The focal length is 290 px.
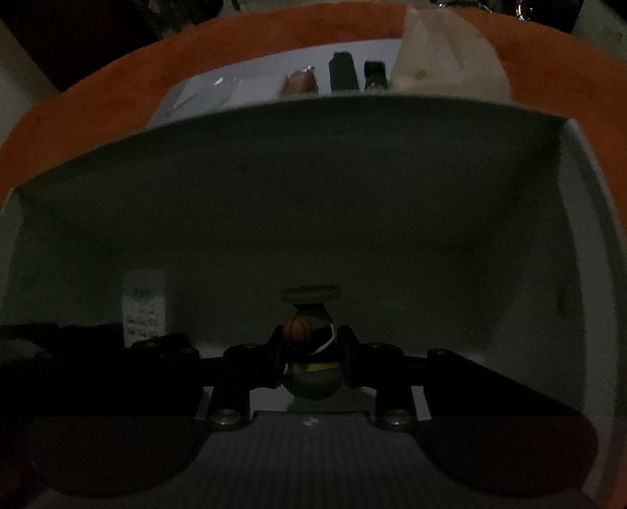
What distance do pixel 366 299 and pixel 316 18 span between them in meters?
0.438

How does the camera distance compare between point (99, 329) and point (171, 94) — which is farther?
point (171, 94)

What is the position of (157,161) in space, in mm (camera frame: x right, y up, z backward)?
(-82, 53, -129)

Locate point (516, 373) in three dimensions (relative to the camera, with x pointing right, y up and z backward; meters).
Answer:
(0.107, -0.059, -0.122)

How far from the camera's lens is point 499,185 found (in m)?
0.126

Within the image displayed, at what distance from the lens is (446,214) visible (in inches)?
6.22

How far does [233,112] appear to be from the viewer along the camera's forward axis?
3.99 inches

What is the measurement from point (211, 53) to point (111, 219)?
1.125ft

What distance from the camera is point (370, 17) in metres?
0.326

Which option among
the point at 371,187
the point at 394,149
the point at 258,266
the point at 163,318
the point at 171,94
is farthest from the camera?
the point at 171,94

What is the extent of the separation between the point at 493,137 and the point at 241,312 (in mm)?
186

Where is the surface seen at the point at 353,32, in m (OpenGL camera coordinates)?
(0.052, 0.324, -0.315)

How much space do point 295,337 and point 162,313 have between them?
0.340 feet

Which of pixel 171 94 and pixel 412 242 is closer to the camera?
pixel 412 242

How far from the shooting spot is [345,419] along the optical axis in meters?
0.056

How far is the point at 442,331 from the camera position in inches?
7.03

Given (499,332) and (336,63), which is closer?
(499,332)

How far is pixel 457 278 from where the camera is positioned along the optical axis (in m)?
0.186

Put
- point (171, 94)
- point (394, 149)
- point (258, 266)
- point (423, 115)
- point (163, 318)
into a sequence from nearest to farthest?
point (423, 115), point (394, 149), point (163, 318), point (258, 266), point (171, 94)

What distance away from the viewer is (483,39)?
4.75 inches

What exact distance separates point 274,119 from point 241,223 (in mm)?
94

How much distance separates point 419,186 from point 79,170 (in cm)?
19.8

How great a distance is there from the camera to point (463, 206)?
14.8cm
